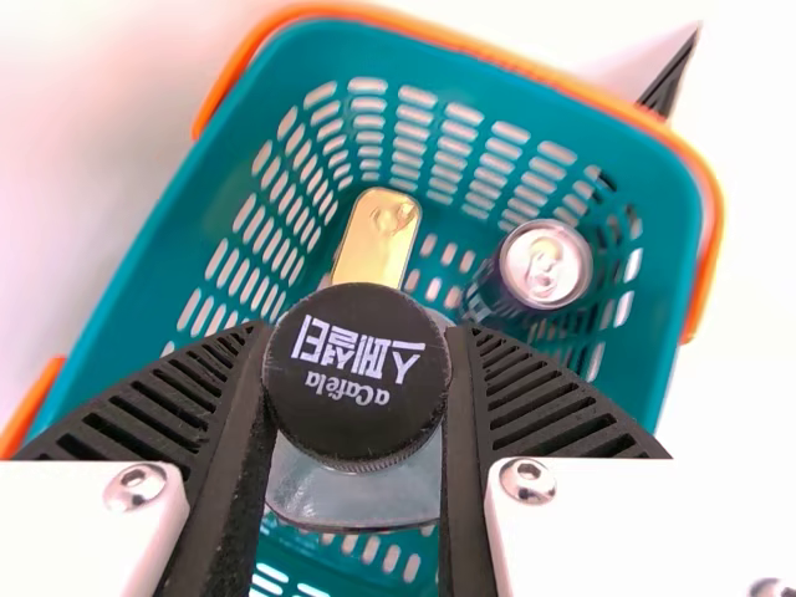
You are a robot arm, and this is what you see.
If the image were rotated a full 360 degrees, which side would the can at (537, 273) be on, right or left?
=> right
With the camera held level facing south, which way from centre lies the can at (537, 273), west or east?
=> west
